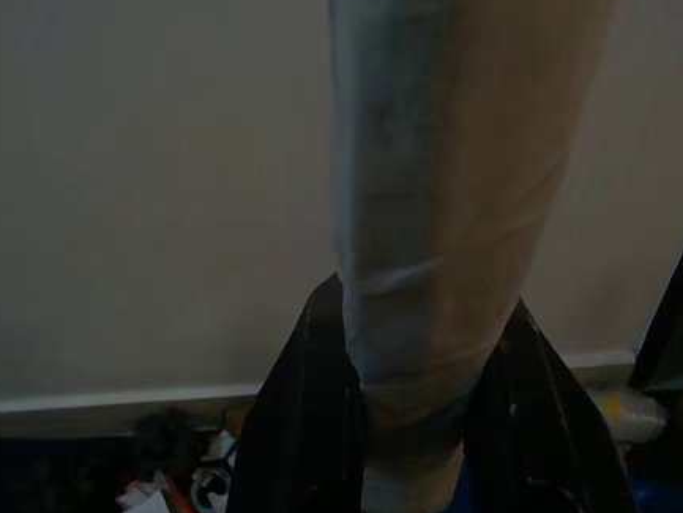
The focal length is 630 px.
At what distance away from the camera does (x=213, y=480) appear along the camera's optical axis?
0.54 m

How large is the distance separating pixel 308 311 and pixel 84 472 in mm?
525

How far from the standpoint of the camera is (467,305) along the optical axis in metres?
0.06

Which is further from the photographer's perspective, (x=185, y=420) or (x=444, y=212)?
(x=185, y=420)

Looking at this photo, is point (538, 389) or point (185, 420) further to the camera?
point (185, 420)

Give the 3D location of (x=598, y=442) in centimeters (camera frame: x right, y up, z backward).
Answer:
(2.7, -1.9, -6.5)

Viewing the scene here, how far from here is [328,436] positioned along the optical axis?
64 millimetres

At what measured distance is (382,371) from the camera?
69 millimetres

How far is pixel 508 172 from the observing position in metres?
0.06

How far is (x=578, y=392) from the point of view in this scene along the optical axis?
6.9cm

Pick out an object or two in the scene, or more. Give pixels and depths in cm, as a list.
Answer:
- pale broom handle (472, 149): 5.6 cm

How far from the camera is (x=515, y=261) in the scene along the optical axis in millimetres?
62

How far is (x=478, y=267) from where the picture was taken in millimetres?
60

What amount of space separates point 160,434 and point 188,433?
2.3cm

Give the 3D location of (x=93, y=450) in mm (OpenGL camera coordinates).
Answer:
(-209, -163, -550)
